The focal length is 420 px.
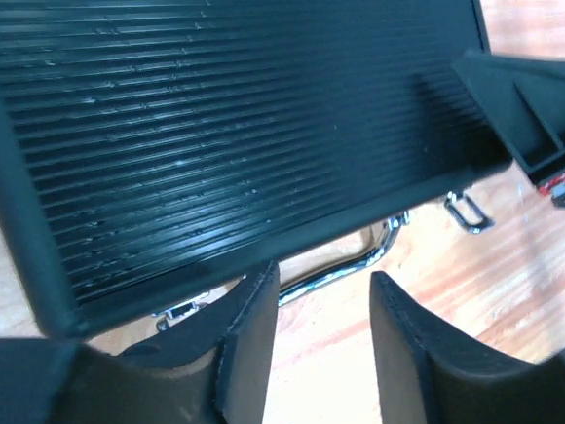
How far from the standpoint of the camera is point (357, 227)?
0.222 m

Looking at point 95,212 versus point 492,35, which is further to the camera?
point 492,35

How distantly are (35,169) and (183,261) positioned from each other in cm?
6.2

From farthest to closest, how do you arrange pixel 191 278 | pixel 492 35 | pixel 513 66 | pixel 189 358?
pixel 492 35
pixel 513 66
pixel 191 278
pixel 189 358

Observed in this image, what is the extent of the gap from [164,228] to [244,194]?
3.8 cm

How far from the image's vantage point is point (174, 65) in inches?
7.20

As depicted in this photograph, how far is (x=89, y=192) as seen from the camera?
0.539 feet

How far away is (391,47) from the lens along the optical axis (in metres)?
0.239

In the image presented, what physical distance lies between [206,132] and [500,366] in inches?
6.06

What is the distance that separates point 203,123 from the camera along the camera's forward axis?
186 mm

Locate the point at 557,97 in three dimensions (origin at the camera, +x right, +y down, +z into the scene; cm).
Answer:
(15.7, -6.5, 22.5)

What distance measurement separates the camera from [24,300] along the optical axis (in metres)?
0.207

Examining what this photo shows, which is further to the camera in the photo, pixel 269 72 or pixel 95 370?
pixel 269 72

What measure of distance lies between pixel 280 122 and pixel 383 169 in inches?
2.58

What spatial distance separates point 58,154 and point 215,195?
0.196 feet

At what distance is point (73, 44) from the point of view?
166 mm

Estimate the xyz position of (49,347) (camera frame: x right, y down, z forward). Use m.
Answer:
(-0.018, 0.011, 0.035)

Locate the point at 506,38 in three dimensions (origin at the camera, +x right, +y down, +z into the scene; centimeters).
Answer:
(21.6, -16.8, 38.8)

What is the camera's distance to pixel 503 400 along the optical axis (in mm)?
41

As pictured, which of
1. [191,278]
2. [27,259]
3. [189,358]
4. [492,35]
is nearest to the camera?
[189,358]

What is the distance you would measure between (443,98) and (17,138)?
222mm

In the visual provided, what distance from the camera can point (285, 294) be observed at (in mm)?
262

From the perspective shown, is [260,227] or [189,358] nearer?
[189,358]
